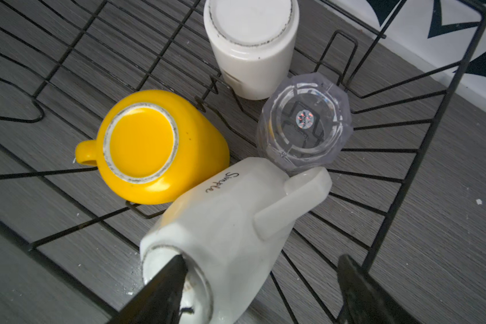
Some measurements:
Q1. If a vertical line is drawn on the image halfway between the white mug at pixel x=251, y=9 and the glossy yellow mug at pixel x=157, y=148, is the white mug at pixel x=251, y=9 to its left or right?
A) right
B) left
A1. A

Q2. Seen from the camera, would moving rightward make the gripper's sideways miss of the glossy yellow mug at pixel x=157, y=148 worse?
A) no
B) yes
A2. B

